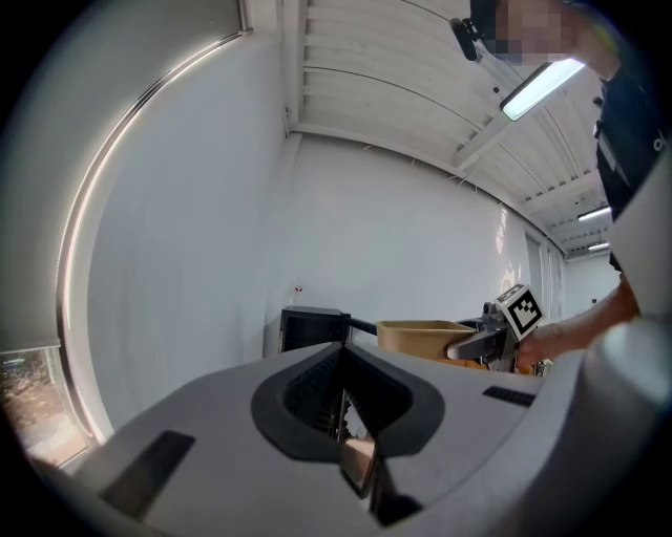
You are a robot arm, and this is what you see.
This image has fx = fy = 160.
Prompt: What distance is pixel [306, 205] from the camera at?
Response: Its depth is about 1.31 m.

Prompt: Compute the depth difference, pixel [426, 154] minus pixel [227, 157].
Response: Around 0.87 m deeper.

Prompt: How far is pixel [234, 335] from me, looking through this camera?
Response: Roughly 0.87 m from the viewpoint.

